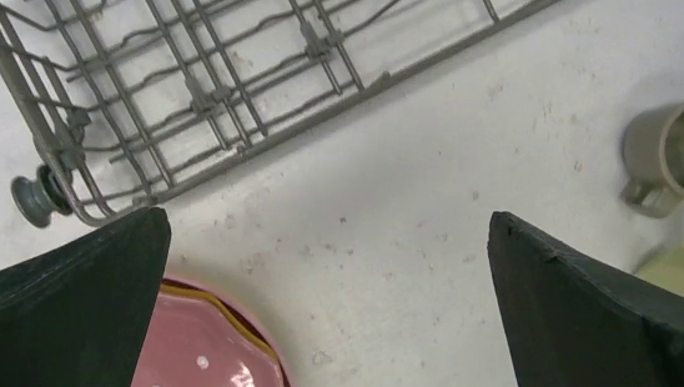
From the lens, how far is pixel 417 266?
37.9cm

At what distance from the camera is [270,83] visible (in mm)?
356

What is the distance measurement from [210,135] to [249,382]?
0.514ft

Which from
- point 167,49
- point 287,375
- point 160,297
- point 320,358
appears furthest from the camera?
point 320,358

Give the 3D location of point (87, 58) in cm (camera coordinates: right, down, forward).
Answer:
(-16.5, -8.8, 34.5)

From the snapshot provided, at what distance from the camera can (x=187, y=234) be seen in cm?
36.4

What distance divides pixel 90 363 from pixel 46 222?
0.638 feet

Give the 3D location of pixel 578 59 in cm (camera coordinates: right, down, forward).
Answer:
(17.0, -9.6, 38.0)

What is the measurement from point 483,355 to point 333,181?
0.532 ft

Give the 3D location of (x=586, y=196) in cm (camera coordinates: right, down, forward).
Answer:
(17.6, 0.2, 38.7)

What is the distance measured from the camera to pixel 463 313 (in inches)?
15.13

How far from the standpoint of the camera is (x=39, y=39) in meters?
0.342

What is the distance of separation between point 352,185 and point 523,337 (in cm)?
25.6

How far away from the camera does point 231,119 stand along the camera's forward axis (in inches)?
14.16

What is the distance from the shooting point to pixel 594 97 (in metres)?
0.383

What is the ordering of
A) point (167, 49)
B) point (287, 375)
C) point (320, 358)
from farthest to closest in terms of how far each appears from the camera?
point (320, 358)
point (167, 49)
point (287, 375)

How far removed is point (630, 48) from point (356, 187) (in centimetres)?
22.5

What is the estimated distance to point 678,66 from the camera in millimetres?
387

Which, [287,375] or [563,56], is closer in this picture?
[287,375]

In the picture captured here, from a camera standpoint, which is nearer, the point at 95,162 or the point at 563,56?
the point at 95,162

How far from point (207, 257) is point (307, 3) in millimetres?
184

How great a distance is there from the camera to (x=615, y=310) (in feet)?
0.265

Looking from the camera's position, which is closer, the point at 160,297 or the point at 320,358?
the point at 160,297
